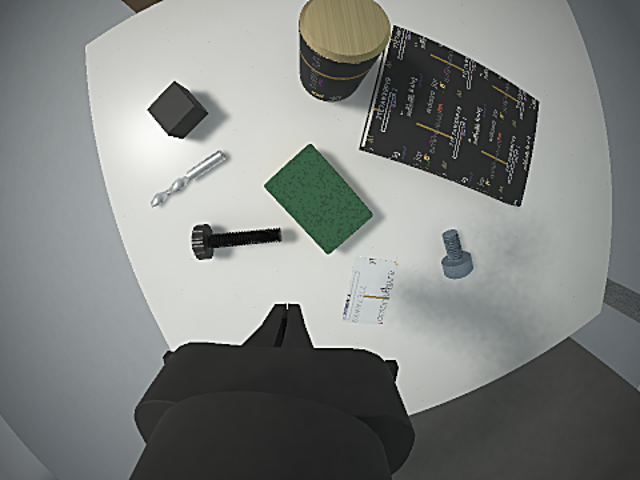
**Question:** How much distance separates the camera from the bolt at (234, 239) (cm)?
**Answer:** 28.1 cm

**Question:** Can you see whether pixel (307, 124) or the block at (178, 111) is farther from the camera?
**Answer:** pixel (307, 124)

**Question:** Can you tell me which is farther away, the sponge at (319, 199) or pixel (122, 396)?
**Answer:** pixel (122, 396)

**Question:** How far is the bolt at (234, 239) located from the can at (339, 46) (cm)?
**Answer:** 20.6 cm

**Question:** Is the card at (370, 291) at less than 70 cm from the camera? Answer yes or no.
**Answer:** yes

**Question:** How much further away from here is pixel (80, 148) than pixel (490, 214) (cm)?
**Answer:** 54.7 cm

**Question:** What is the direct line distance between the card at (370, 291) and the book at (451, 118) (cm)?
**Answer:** 22.1 cm

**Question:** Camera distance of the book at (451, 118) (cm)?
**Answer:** 26.2 cm

